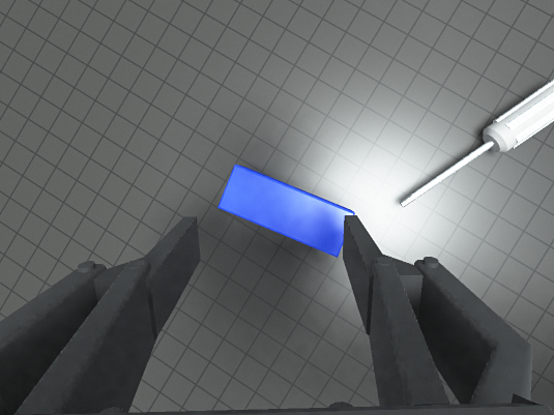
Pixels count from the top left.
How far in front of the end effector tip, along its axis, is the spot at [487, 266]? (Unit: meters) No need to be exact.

0.07

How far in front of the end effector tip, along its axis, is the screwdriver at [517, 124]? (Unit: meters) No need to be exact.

0.07

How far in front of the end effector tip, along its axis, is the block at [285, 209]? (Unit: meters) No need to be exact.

0.06

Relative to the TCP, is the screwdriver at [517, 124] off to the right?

yes

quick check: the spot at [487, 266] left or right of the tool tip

right

